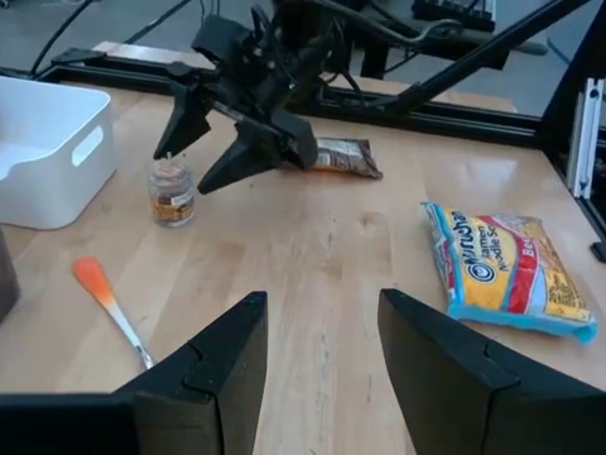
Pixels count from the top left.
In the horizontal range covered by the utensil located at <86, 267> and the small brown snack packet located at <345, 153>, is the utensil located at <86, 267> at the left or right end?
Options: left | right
left
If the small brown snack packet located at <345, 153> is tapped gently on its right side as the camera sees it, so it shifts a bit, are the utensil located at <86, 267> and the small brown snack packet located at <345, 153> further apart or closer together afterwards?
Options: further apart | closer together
closer together
